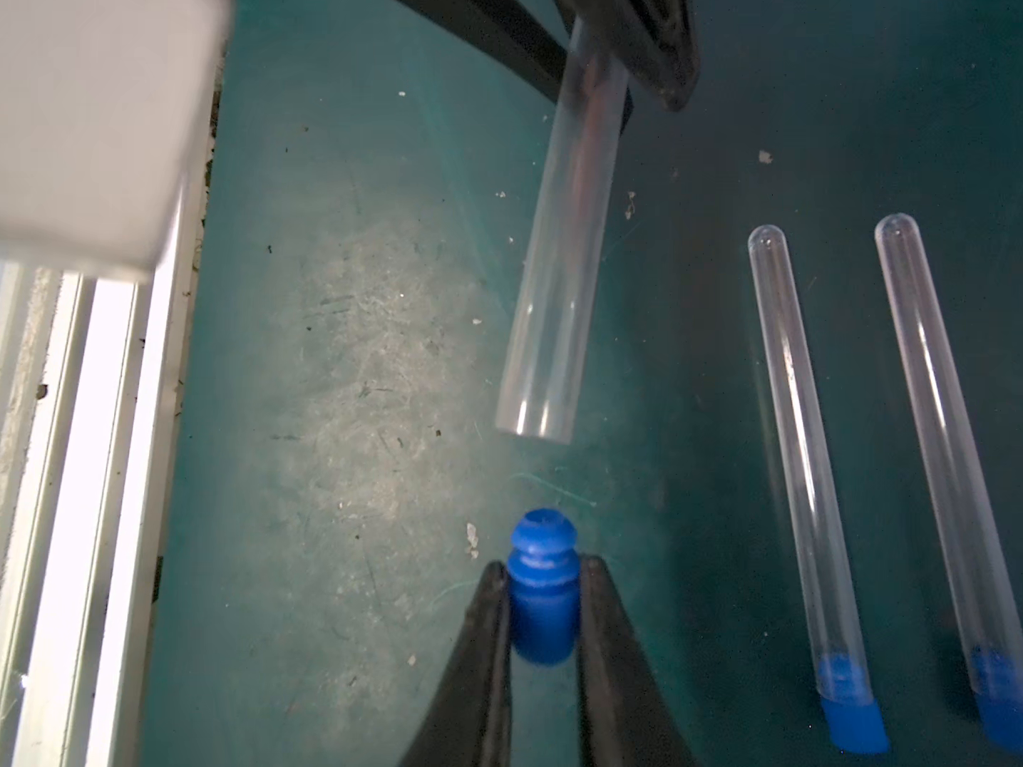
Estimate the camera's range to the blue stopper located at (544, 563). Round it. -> 3 inches
